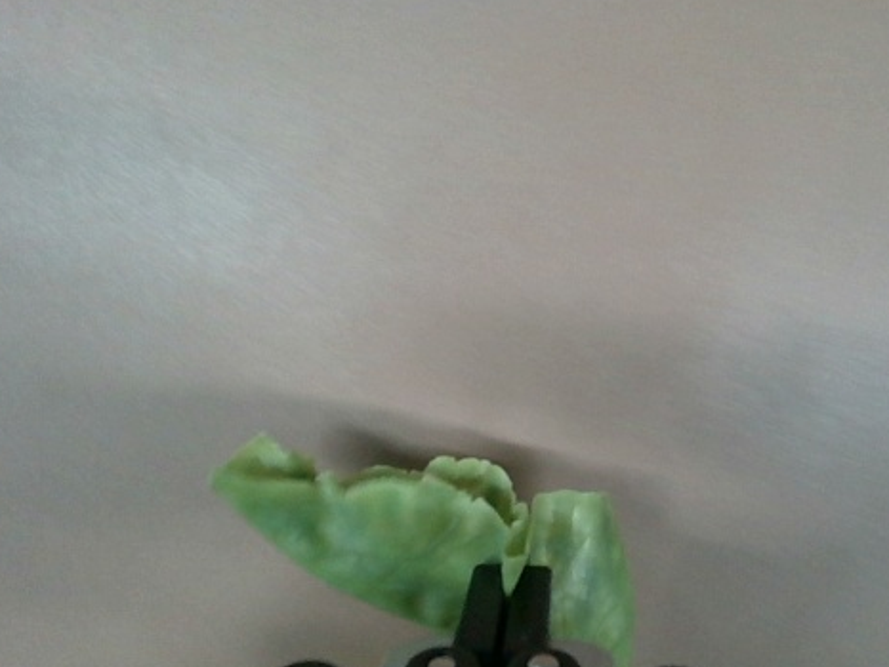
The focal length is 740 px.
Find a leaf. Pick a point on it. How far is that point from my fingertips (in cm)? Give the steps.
Where the fingertips would meet: at (510, 632), depth ≈ 16.4 cm
Leaf: at (397, 525), depth ≈ 16.1 cm
Forward = object depth - fingertip depth = 16.1 - 16.4 = -0.3 cm
Right of the fingertips ≈ -2.4 cm
Down from the fingertips ≈ -2.5 cm
Distance = √(forward² + right² + down²) = √((-0.3)² + (-2.4)² + (-2.5)²) = 3.5 cm
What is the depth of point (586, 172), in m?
0.215
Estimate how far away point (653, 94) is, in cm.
21.4
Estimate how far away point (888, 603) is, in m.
0.237
